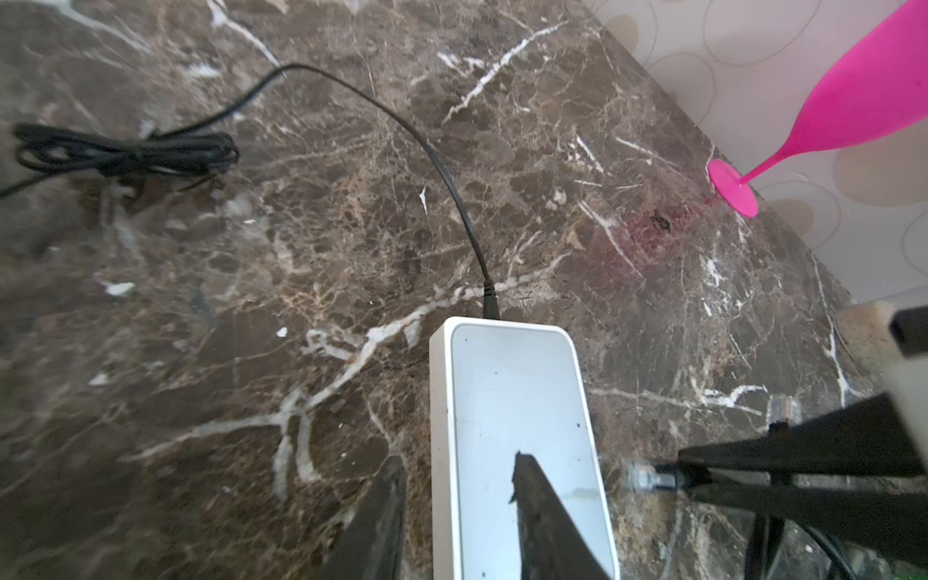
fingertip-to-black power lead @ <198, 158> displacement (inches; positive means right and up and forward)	[-4.4, 2.8, 3.6]
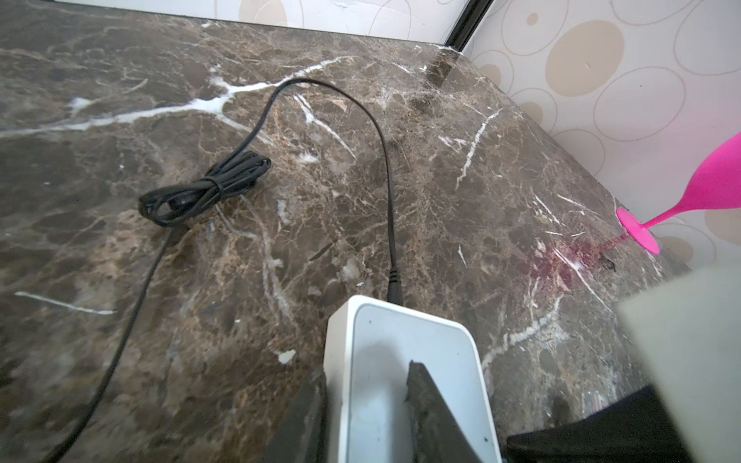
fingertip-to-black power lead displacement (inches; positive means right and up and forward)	[-3.3, 1.9, 1.7]
